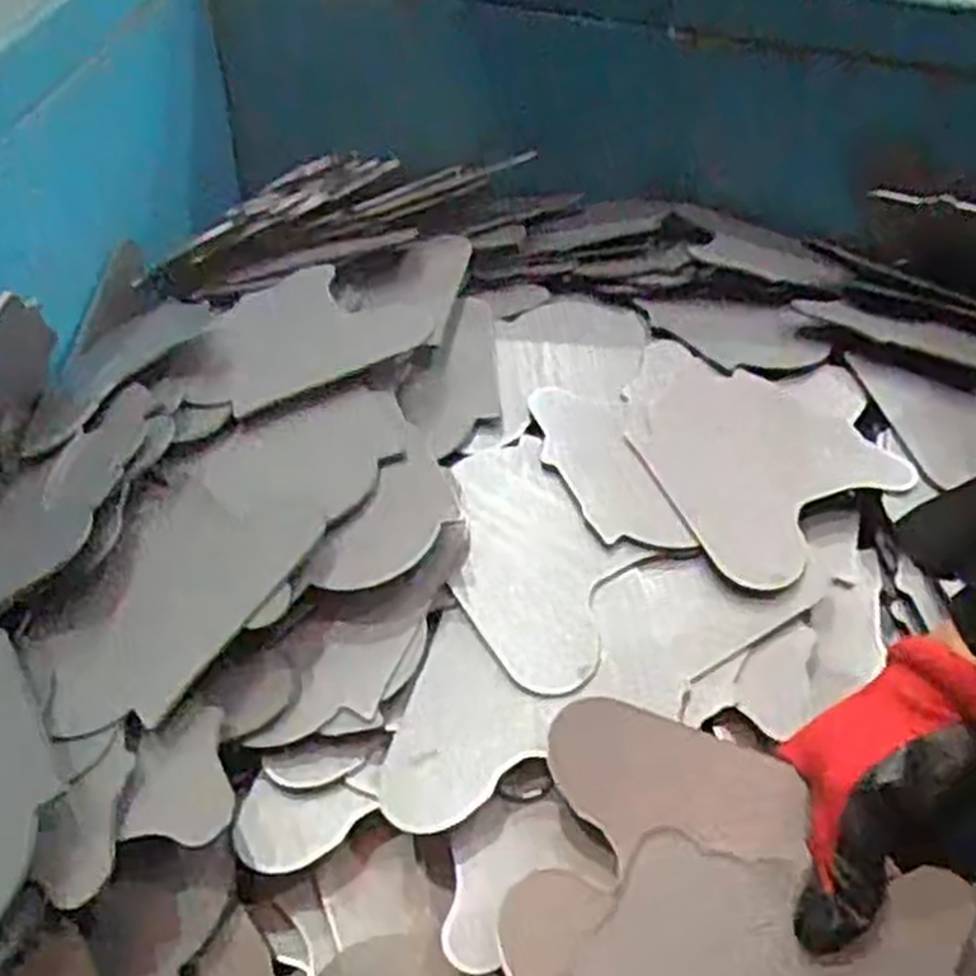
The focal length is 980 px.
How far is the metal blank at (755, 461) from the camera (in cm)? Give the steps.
Edge pixels: (653, 390), (803, 574)
Actual span ≈ 13.0 cm
Apparent span = √((803 − 653)² + (574 − 390)²) = 237 px
Distance = focal length × actual span ÷ apparent span = 980 × 13.0 ÷ 237 = 53.8 cm
